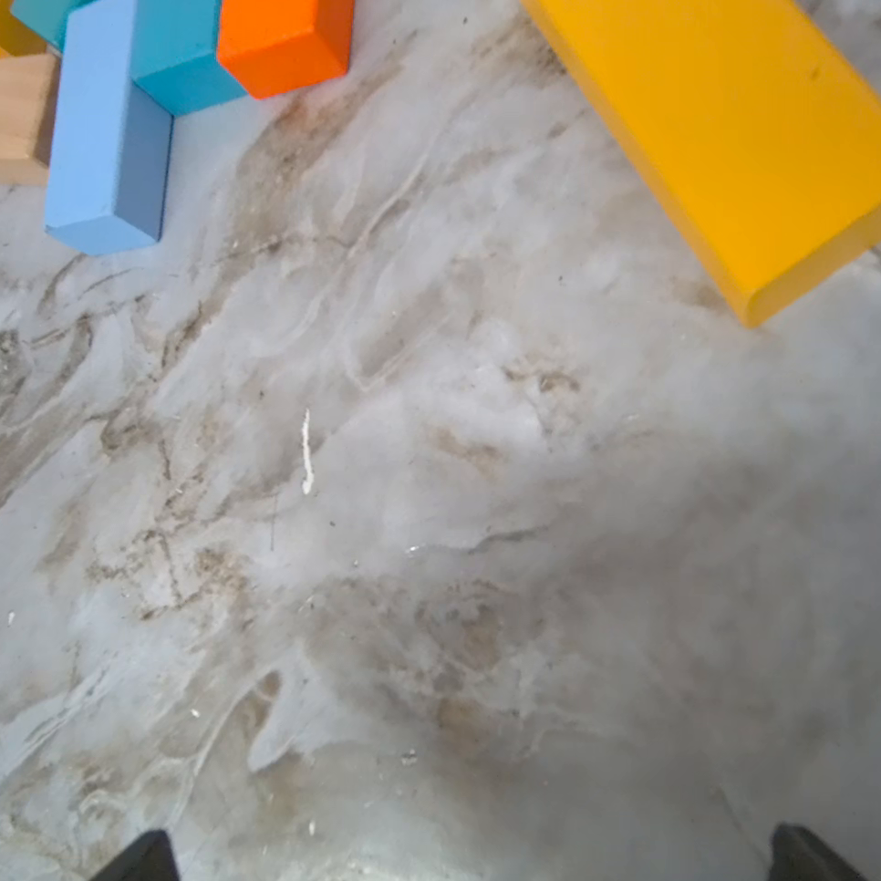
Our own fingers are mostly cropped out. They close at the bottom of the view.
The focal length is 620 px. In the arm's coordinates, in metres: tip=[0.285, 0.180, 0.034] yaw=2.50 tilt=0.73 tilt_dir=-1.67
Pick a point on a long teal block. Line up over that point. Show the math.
Long teal block: at (176, 69)
Going straight down, the gripper lands at: (528, 821)
Gap right in the picture: about -0.087 m
Gap up in the picture: about 0.162 m
Picture right, in the arm's axes = (cos(yaw), sin(yaw)) = (cos(2.50), sin(2.50)) = (-0.801, 0.598)
Picture up, in the arm's axes = (-sin(yaw), cos(yaw)) = (-0.598, -0.801)
Move = gap right * picture right + gap up * picture up = -0.087 * (-0.801, 0.598) + 0.162 * (-0.598, -0.801) = (-0.027, -0.182) m
New position = tip + move = (0.285, 0.180) + (-0.027, -0.182) = (0.258, -0.002) m
Length of the move = sqrt((-0.027)^2 + (-0.182)^2) = 0.184 m
Already lined up (within 0.02 m)? 0.184 >= 0.02, so no
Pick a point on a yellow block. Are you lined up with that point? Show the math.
Yellow block: at (766, 145)
Going straight down, the gripper lands at: (528, 821)
Gap right in the picture: about 0.045 m
Gap up in the picture: about 0.104 m
Picture right, in the arm's axes = (cos(yaw), sin(yaw)) = (cos(2.50), sin(2.50)) = (-0.801, 0.598)
Picture up, in the arm's axes = (-sin(yaw), cos(yaw)) = (-0.598, -0.801)
Move = gap right * picture right + gap up * picture up = 0.045 * (-0.801, 0.598) + 0.104 * (-0.598, -0.801) = (-0.098, -0.056) m
New position = tip + move = (0.285, 0.180) + (-0.098, -0.056) = (0.187, 0.124) m
Length of the move = sqrt((-0.098)^2 + (-0.056)^2) = 0.113 m
Lined up (within 0.02 m)? 0.113 >= 0.02, so no
